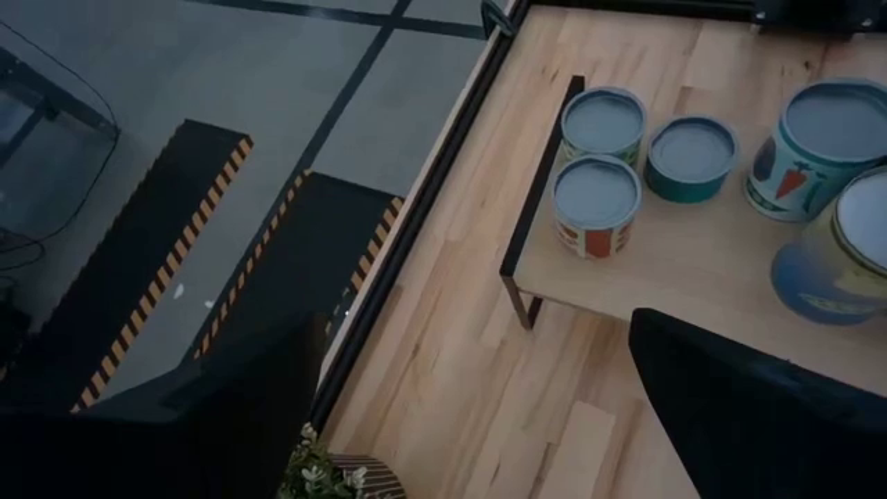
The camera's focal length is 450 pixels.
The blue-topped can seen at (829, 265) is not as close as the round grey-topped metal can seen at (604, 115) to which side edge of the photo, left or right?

left

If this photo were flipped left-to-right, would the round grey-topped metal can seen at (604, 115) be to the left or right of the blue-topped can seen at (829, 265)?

right

